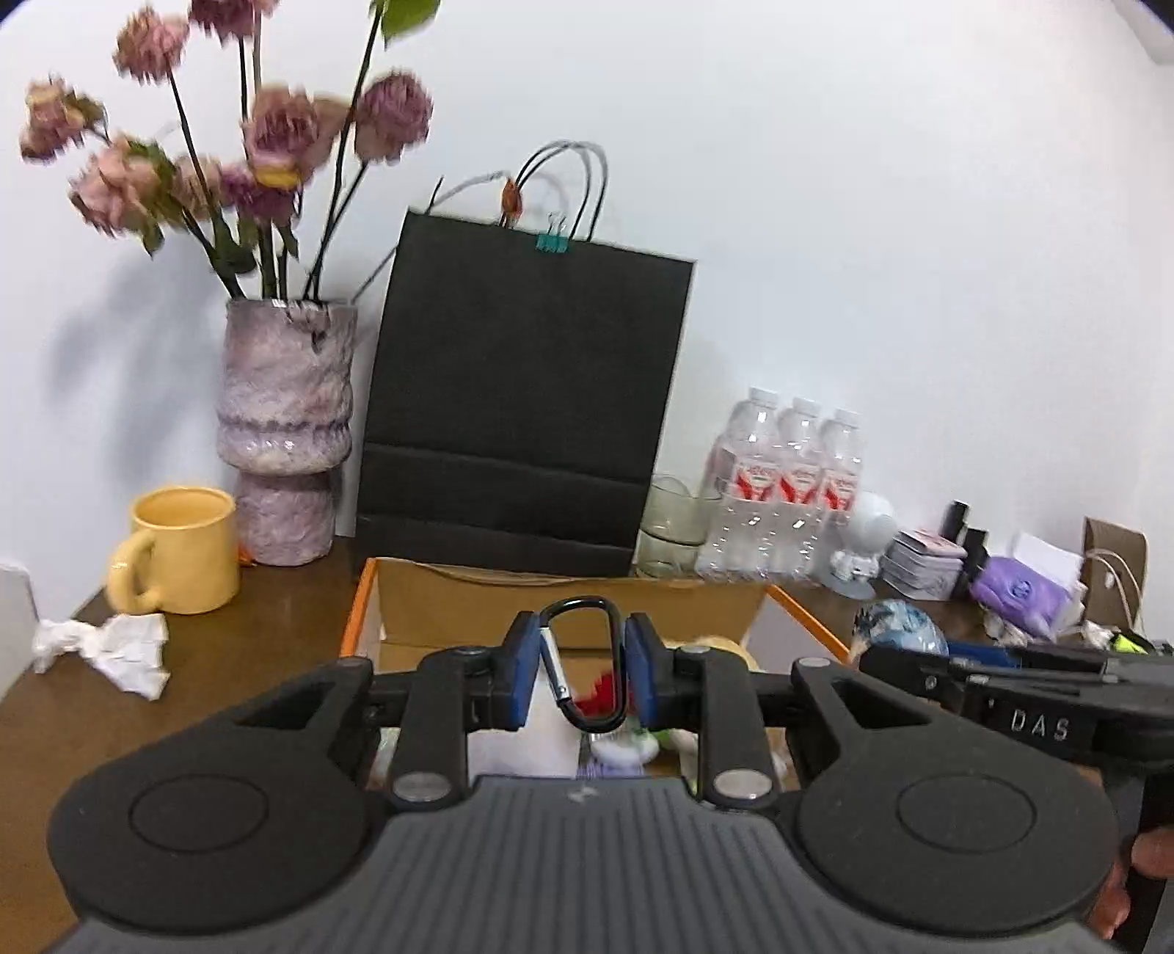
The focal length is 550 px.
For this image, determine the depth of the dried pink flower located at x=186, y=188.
298 mm.
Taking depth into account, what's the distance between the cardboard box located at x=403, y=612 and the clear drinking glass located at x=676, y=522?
309 mm.
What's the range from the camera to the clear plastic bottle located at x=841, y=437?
619 mm.
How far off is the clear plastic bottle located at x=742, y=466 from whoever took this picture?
581 mm.
